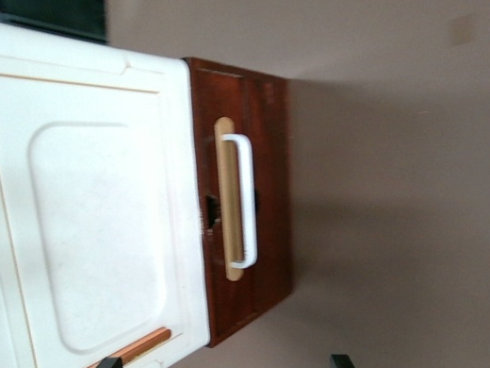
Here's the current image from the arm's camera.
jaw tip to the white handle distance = 307 millimeters.
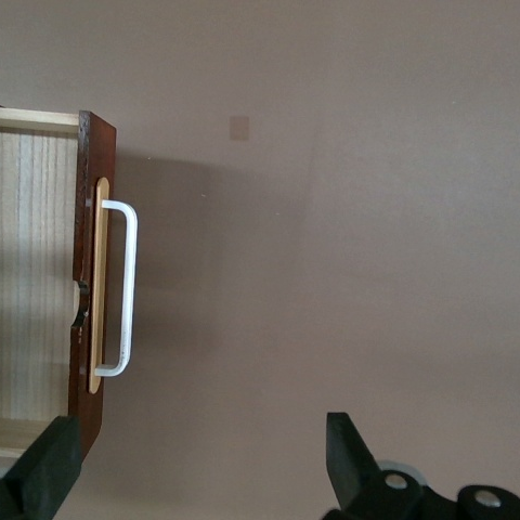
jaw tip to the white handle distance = 255 millimeters.
